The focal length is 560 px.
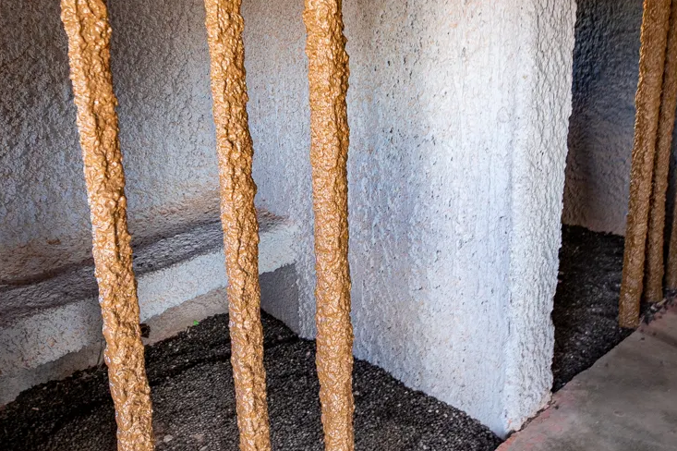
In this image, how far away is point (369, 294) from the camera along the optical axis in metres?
2.93

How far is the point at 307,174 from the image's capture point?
294 cm

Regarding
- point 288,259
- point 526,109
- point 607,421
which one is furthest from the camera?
point 288,259

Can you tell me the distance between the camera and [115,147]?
1055 mm

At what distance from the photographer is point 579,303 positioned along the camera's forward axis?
3562 millimetres

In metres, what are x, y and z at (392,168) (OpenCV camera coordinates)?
(0.24, -0.27, 2.62)

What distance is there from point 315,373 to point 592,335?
1.51 m

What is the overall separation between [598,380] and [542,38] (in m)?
1.66

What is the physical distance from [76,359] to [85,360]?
0.20 ft

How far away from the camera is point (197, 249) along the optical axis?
2683 millimetres

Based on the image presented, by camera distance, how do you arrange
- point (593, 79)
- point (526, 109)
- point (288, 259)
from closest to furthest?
point (526, 109), point (288, 259), point (593, 79)

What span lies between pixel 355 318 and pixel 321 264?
1.59 m

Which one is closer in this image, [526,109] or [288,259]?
[526,109]

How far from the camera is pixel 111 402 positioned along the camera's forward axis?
9.48ft

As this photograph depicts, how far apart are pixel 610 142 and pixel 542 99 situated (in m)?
2.75

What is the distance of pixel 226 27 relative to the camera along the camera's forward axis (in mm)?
1160

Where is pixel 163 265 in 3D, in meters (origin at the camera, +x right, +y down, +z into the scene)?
(-0.79, 0.17, 2.51)

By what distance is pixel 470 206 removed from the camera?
7.77 feet

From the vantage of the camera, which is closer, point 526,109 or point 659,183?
point 526,109

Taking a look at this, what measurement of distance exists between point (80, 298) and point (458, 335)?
1.61m

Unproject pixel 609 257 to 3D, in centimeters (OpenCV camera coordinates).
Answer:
(194, 20, 427)

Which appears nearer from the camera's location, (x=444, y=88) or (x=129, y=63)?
(x=444, y=88)

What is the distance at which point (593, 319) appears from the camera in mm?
3382
